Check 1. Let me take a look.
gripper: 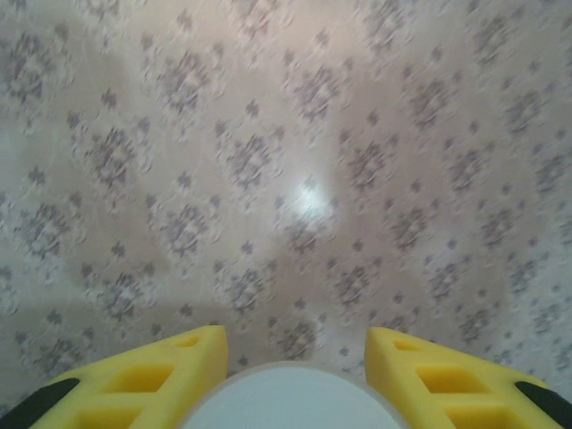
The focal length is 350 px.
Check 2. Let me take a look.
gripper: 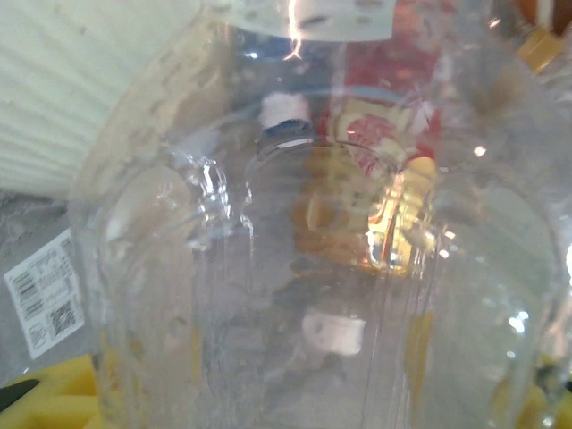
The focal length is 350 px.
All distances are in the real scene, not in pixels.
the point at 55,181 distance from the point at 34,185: 1.3 centimetres
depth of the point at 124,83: 17.2 centimetres
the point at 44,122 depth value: 15.8 centimetres
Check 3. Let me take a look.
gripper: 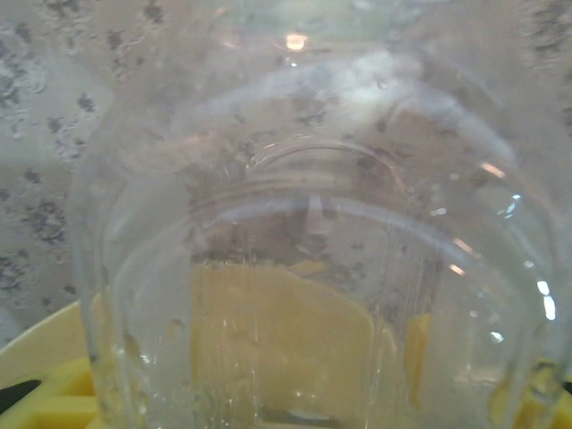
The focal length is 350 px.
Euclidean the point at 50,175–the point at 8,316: 19.6 centimetres
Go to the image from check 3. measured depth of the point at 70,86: 25.9 centimetres
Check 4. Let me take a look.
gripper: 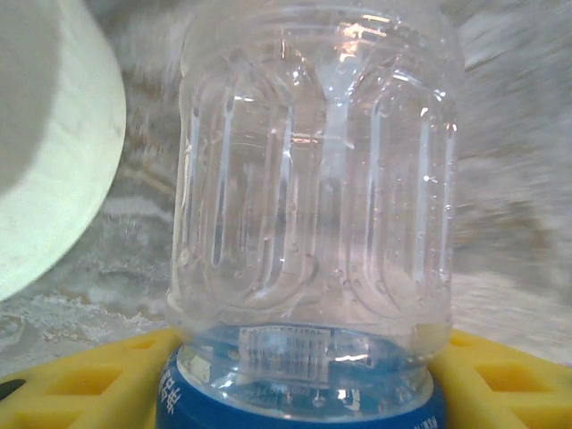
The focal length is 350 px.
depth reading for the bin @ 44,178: 14.1 centimetres
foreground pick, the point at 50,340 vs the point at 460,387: the point at 460,387
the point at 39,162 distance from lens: 13.4 centimetres
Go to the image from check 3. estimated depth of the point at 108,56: 25.0 centimetres
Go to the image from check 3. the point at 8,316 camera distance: 37.7 centimetres
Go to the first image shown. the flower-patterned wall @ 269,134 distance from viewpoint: 31.8 centimetres
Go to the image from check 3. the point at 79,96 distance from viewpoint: 26.3 centimetres
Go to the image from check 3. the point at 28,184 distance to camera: 29.8 centimetres
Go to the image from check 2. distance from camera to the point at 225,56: 14.7 centimetres
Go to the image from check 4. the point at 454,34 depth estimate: 21.8 centimetres
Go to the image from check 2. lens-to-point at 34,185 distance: 21.1 centimetres
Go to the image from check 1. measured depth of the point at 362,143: 34.0 centimetres
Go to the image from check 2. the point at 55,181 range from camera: 21.0 centimetres
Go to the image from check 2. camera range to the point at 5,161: 17.2 centimetres
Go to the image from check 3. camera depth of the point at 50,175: 29.5 centimetres
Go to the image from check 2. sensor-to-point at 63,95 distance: 15.2 centimetres
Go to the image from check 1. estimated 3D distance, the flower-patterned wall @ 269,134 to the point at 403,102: 13.5 centimetres
